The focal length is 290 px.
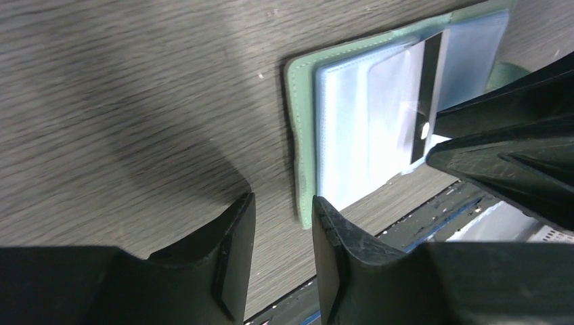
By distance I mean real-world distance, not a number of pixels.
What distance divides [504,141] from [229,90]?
135mm

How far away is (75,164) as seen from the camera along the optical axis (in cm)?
9.9

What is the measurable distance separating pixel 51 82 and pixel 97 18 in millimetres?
23

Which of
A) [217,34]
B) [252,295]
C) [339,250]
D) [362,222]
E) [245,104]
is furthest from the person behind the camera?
[362,222]

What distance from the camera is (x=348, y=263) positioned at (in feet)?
0.201

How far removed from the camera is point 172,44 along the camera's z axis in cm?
9.6

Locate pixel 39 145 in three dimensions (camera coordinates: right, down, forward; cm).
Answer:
(-7.8, -0.6, 9.1)

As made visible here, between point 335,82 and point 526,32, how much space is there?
0.588 feet

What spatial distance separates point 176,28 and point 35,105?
0.047 metres

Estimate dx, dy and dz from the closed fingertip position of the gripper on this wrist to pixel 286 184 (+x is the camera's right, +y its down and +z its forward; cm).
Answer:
(0.3, -0.7, 1.1)

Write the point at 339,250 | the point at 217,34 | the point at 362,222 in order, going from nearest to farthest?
the point at 339,250 → the point at 217,34 → the point at 362,222

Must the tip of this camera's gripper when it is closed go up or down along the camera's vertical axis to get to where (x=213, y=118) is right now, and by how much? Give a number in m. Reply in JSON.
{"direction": "up", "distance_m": 0.036}

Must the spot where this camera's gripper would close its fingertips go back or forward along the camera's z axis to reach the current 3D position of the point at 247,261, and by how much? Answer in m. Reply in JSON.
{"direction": "back", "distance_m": 0.031}

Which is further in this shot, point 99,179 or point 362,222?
point 362,222

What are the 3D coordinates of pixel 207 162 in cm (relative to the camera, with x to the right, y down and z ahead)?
(-3.4, 0.0, 12.7)

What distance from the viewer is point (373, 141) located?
163 mm

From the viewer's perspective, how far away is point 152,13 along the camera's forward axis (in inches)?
3.47

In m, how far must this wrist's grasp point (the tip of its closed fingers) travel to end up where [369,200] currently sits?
0.094

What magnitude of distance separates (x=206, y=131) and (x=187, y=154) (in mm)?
13

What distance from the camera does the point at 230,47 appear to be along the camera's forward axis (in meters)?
0.106

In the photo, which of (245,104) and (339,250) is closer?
(339,250)

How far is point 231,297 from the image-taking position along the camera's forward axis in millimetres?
84

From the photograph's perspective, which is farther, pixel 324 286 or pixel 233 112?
pixel 233 112

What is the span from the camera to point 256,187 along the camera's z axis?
15.0 centimetres

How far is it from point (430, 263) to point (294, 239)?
0.165 m

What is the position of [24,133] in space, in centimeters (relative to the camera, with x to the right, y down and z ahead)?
(-7.9, -0.9, 8.7)

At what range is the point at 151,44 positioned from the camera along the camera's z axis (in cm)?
9.2
